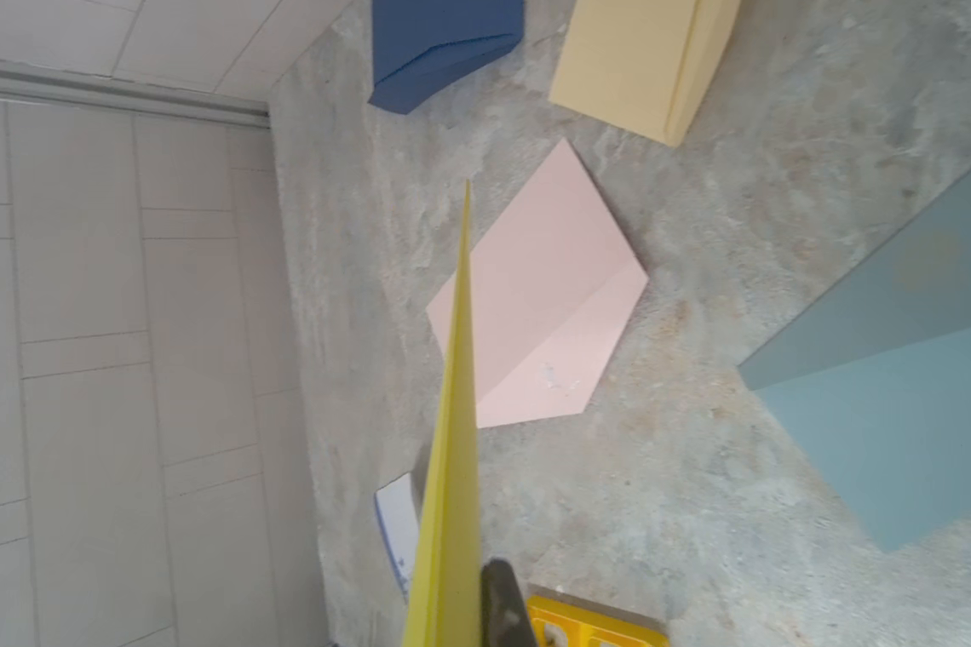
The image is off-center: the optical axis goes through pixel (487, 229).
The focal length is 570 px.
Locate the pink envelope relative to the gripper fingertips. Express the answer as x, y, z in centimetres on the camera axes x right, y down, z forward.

6.8, -4.3, 36.3

